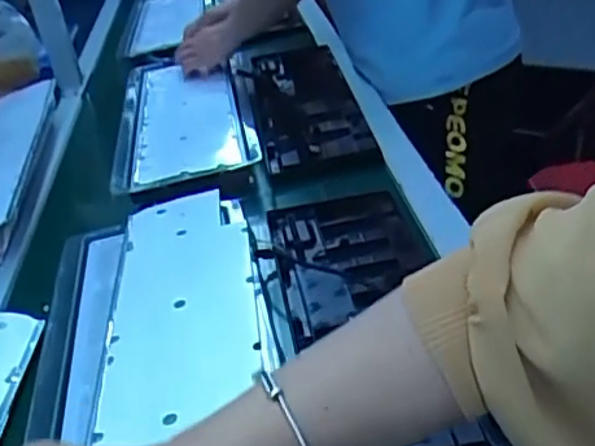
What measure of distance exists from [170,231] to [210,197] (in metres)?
0.058

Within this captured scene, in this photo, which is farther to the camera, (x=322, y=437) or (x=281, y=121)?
(x=281, y=121)

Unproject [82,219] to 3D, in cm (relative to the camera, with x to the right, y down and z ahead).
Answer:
(-38.6, -0.6, 131.7)

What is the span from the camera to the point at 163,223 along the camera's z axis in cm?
72.3

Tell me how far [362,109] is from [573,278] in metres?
0.712

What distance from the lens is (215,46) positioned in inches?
42.89

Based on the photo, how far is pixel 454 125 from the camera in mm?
979

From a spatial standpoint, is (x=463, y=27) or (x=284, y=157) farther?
(x=463, y=27)

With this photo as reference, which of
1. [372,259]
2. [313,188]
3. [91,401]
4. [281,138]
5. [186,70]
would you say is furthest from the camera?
[186,70]

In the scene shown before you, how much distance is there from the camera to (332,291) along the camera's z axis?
619mm

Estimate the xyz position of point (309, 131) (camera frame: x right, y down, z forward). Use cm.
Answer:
(1.4, -11.2, 89.2)

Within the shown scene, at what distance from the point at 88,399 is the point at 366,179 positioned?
0.448m

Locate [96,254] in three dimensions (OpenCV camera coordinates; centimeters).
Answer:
(-19.2, 3.0, 70.0)

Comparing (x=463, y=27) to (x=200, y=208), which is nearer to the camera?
(x=200, y=208)

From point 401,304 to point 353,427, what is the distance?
65 mm

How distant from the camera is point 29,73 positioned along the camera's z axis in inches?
47.40

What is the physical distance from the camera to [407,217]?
28.14 inches

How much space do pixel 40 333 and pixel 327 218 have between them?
28.3cm

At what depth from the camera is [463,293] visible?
1.159 feet

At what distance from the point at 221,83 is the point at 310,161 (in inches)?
12.43

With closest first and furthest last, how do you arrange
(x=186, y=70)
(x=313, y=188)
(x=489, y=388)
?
1. (x=489, y=388)
2. (x=313, y=188)
3. (x=186, y=70)

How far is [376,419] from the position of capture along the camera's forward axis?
0.357 m

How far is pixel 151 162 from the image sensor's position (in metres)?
0.857
